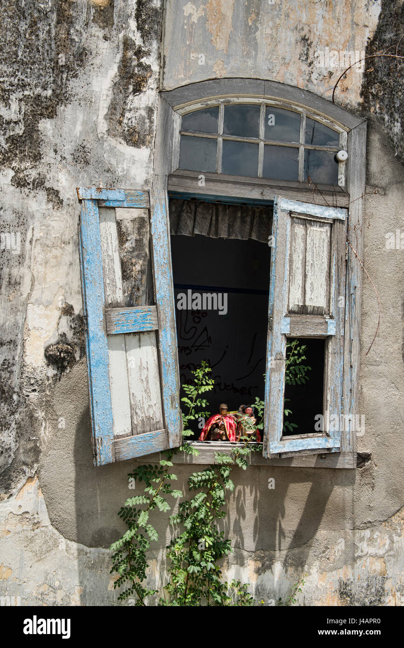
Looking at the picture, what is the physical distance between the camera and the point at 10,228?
314 centimetres

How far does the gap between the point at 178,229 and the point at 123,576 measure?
227cm

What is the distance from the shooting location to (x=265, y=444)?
3.09m

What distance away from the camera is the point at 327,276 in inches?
131

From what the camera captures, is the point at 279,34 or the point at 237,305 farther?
the point at 237,305

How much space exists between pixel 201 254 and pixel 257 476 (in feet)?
11.8

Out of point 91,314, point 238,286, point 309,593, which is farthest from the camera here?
point 238,286

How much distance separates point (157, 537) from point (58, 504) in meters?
0.68

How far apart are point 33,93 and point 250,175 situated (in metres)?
1.51

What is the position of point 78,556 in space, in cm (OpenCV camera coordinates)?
(-79, 148, 317)

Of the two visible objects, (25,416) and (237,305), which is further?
(237,305)

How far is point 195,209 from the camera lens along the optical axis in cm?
346

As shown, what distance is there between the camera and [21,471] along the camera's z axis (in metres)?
3.12

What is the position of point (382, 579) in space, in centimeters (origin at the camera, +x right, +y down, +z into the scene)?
(125, 177, 345)

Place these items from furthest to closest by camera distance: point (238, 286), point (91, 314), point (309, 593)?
point (238, 286) → point (309, 593) → point (91, 314)

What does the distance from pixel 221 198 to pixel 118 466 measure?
189 centimetres

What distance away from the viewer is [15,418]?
3.12 metres

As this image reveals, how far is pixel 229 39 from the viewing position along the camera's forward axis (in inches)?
132

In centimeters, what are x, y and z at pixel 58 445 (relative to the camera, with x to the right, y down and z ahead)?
(-92, 78, 317)

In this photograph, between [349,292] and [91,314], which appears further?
[349,292]

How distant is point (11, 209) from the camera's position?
124 inches

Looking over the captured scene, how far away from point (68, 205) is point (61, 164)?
10.6 inches

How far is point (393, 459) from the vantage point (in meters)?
3.50
